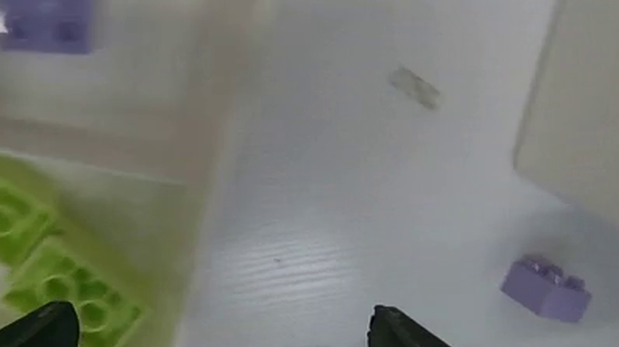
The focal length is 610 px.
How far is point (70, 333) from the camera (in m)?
0.146
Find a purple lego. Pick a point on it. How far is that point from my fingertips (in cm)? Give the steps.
Where the fingertips would meet: at (211, 318), depth ≈ 14.9 cm
Purple lego: at (538, 283), depth ≈ 33.5 cm
Forward = object depth − fingertip depth = 33.5 − 14.9 = 18.6 cm
Right of the fingertips ≈ 17.3 cm
Down from the fingertips ≈ 0.2 cm
Straight-line distance = √(forward² + right² + down²) = √(18.6² + 17.3² + 0.2²) = 25.4 cm
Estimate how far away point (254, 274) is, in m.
0.301
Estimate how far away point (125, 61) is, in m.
0.242
